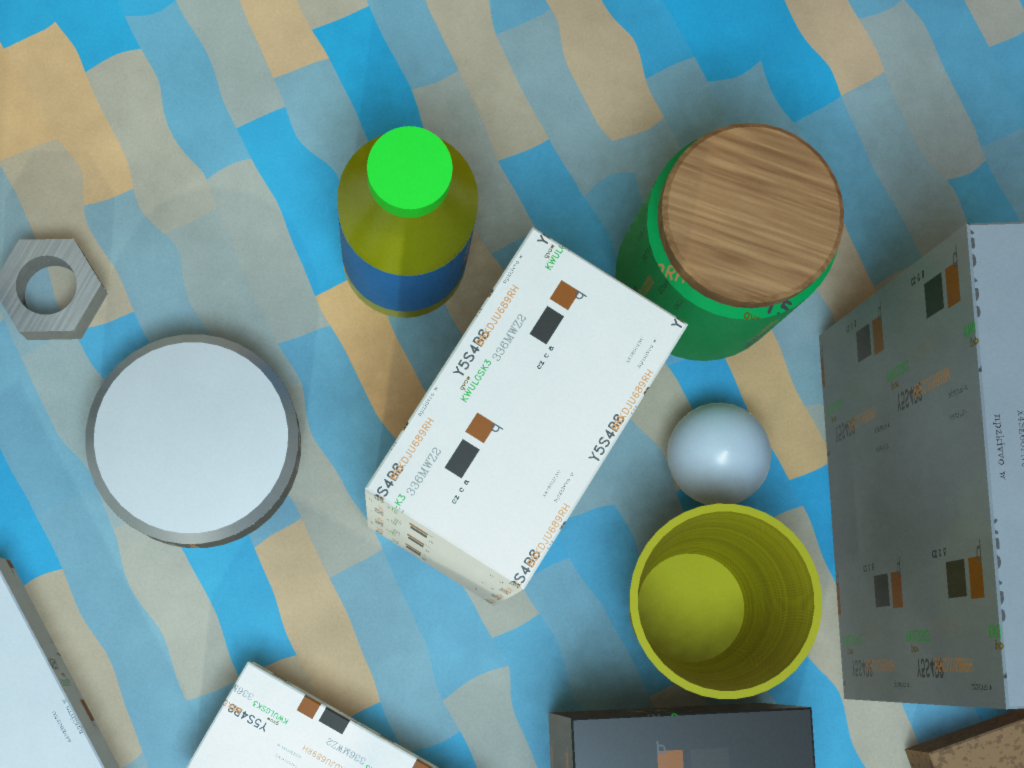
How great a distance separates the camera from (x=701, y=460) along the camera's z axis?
0.774 metres

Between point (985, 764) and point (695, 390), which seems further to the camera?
point (695, 390)

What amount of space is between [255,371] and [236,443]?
3.0cm

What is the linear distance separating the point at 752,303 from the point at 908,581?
0.381 feet

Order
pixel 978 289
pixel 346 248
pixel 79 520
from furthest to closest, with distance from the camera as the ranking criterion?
1. pixel 79 520
2. pixel 346 248
3. pixel 978 289

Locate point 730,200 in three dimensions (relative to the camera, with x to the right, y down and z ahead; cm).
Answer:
(8.0, -6.7, 70.4)

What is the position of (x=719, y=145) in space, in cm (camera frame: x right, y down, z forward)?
(7.6, -8.8, 70.6)

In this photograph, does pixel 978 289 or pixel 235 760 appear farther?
pixel 235 760

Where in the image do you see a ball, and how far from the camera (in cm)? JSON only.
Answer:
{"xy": [719, 454], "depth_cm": 77.2}

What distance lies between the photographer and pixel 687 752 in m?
0.700

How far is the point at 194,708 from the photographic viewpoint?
0.785 metres

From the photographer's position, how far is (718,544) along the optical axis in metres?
0.779

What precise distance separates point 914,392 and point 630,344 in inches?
4.39

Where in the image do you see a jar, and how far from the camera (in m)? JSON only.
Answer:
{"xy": [734, 236], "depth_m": 0.702}

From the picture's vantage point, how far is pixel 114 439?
0.764 meters

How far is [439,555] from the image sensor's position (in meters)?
0.714

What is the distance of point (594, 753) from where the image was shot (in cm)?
69.8

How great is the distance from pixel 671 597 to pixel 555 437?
18.5cm

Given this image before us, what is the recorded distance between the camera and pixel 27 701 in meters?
0.743
